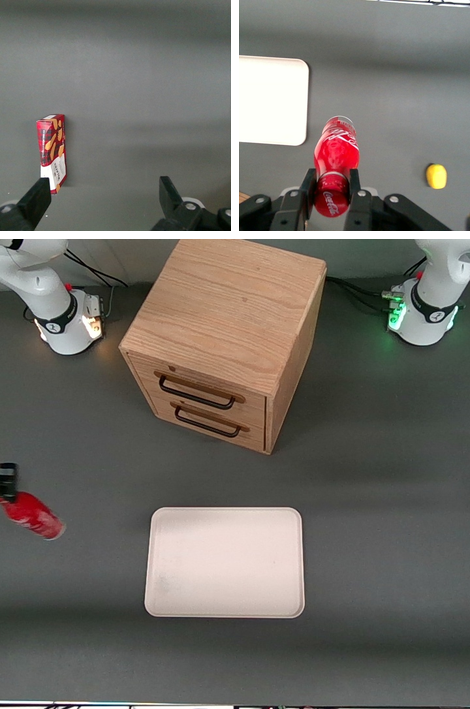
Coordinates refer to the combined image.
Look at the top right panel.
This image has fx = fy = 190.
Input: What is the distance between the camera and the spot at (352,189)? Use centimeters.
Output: I'd say 12 cm.
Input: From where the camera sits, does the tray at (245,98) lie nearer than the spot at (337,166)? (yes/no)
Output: No
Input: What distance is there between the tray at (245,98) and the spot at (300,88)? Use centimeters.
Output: I'd say 17 cm.
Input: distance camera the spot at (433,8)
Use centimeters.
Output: Close to 56 cm.
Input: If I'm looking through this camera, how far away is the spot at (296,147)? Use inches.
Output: The depth is 23 in.
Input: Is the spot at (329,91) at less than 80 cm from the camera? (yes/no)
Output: Yes
